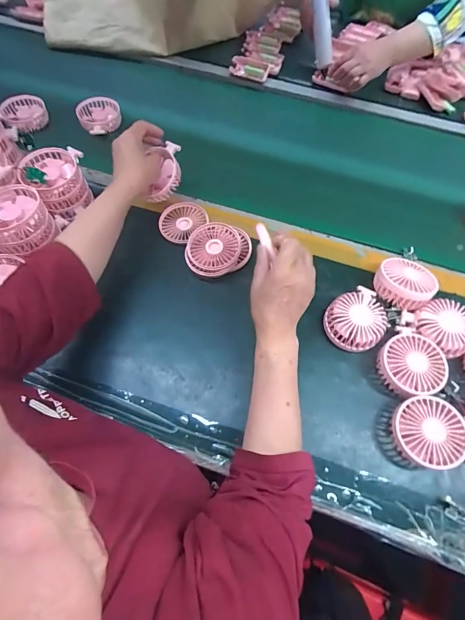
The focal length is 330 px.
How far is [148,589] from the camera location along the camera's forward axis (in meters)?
0.193

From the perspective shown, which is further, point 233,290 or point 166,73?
point 166,73

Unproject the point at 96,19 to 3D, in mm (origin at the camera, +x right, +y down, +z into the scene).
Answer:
(-365, -781, 886)

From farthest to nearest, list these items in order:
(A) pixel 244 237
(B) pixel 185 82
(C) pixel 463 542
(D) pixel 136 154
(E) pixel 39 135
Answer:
1. (B) pixel 185 82
2. (E) pixel 39 135
3. (A) pixel 244 237
4. (D) pixel 136 154
5. (C) pixel 463 542

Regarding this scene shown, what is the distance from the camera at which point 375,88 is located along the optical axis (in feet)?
2.677

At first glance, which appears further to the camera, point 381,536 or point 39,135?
point 39,135

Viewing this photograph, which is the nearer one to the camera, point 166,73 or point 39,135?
point 39,135

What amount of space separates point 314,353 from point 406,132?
0.599 m

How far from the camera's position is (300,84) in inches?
32.85

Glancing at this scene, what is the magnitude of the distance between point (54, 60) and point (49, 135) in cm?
36.8

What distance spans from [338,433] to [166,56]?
1.000m

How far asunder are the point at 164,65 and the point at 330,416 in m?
0.972

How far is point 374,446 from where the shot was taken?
461mm

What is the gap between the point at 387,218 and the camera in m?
0.726

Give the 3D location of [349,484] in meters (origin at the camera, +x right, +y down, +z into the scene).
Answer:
(0.154, 0.231, 0.436)

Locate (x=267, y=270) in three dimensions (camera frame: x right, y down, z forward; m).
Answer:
(0.044, -0.049, 0.412)

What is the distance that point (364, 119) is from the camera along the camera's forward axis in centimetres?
76.9

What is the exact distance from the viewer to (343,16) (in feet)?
3.352

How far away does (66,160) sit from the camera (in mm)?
570

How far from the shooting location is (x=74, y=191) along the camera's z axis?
55.2 cm

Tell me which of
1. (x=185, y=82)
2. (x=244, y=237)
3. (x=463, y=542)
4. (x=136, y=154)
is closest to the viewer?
(x=463, y=542)

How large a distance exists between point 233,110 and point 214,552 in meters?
0.864

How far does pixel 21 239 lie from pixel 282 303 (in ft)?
1.271
